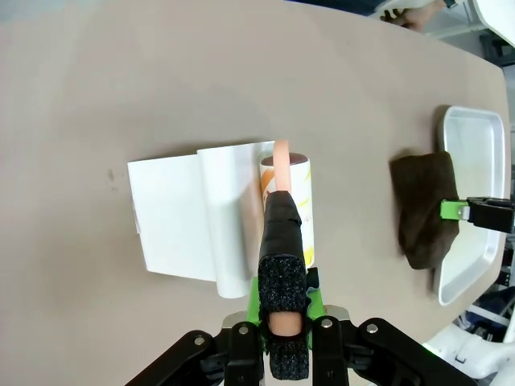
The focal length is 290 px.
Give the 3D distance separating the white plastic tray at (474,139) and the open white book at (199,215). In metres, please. 0.547 m
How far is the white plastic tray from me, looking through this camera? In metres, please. 0.458 m
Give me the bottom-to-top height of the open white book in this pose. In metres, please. 0.089 m
